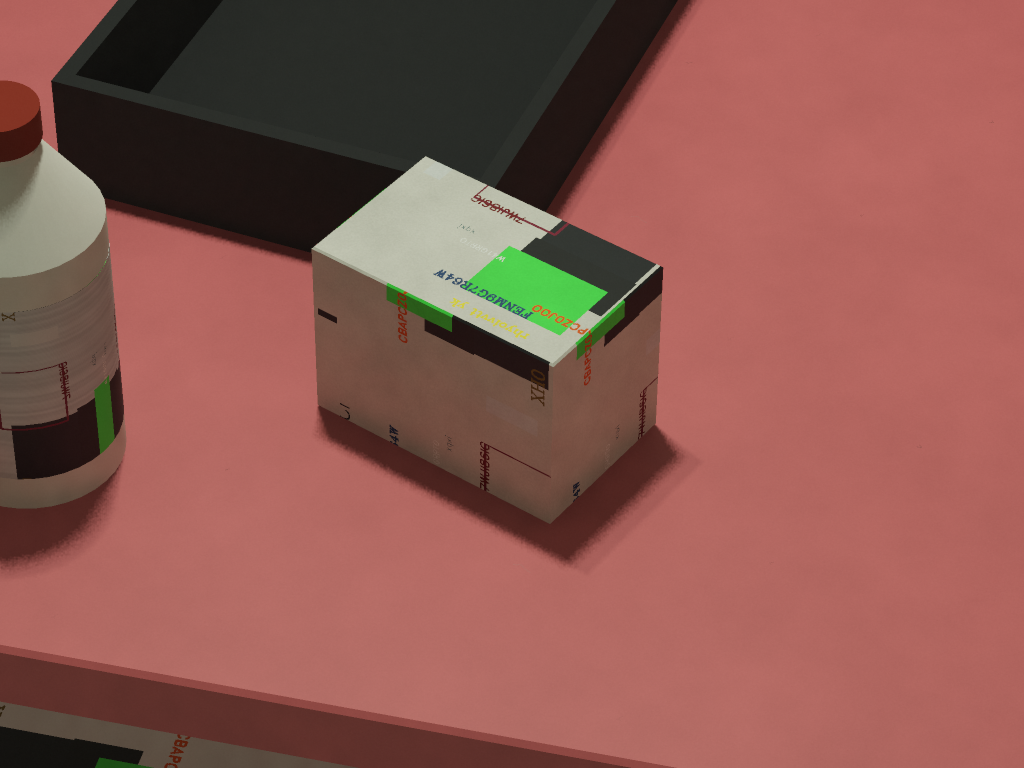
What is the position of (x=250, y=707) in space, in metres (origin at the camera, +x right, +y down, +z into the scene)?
(-0.092, 0.114, 1.236)

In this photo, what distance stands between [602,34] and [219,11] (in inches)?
7.33

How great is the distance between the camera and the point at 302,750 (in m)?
1.245

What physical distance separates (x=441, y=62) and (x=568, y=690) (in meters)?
0.368

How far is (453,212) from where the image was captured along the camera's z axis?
1.307 m

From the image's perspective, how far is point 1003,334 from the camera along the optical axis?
1378 millimetres

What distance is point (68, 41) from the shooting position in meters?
1.518

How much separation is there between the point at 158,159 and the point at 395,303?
177mm

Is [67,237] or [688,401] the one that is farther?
[688,401]

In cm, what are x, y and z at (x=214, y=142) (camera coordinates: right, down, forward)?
(-11.8, -9.6, 139.4)

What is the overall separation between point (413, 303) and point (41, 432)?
143 mm

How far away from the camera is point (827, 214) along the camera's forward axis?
143.3 centimetres

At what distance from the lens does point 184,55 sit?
150.6 cm

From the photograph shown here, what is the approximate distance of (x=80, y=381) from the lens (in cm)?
127.1

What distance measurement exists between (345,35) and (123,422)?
0.270 m

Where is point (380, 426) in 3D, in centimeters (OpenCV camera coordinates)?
(-5.0, 1.6, 132.6)

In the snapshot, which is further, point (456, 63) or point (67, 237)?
point (456, 63)

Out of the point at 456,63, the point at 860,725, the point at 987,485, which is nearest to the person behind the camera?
the point at 860,725

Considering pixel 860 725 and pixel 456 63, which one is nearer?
pixel 860 725

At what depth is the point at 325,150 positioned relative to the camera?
4.510ft

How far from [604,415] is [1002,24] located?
0.342m

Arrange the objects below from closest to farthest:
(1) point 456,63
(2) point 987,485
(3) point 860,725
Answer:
(3) point 860,725, (2) point 987,485, (1) point 456,63

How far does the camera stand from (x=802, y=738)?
121.8cm
